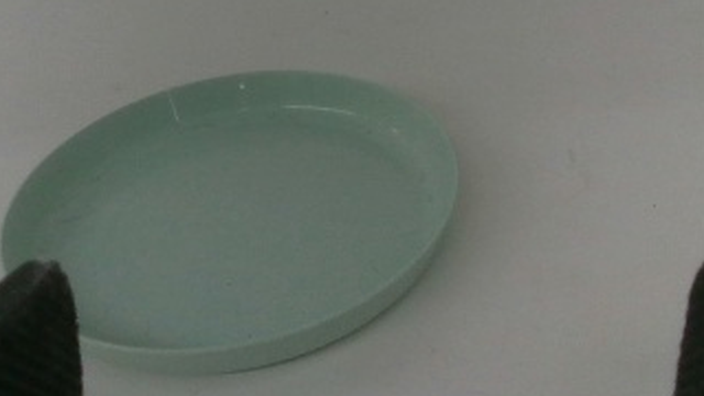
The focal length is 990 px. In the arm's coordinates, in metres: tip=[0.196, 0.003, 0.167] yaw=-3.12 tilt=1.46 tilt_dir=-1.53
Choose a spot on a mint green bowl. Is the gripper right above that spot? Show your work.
Mint green bowl: at (238, 216)
Going straight down, the gripper lands: below the picture
Offset right in the picture ~ -0.061 m
Offset up in the picture ~ 0.249 m
Picture right, in the arm's axes = (cos(yaw), sin(yaw)) = (cos(-3.12), sin(-3.12)) = (-1.000, -0.022)
Picture up, in the arm's axes = (-sin(yaw), cos(yaw)) = (0.022, -1.000)
Move = offset right * picture right + offset up * picture up = -0.061 * (-1.000, -0.022) + 0.249 * (0.022, -1.000) = (0.066, -0.248) m
Goal = tip + move = (0.196, 0.003) + (0.066, -0.248) = (0.262, -0.245) m
Distance to move = sqrt(0.066**2 + (-0.248)**2) = 0.257 m
Lined up (within 0.02 m)? 0.257 >= 0.02, so no
